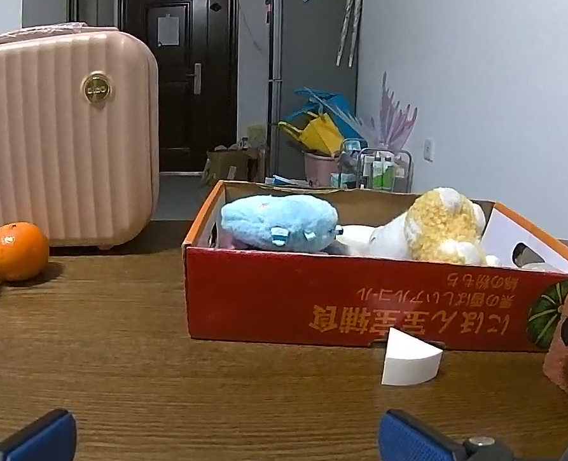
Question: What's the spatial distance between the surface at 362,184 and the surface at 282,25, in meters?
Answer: approx 1.367 m

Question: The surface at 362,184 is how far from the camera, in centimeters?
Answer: About 210.3 cm.

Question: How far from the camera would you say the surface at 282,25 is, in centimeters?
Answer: Maybe 284.0 cm.

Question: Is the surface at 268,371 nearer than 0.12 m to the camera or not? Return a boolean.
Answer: false

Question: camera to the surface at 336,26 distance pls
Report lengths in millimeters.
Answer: It's about 2881 mm away.

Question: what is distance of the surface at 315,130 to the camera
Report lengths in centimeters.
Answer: Looks like 269.1 cm.

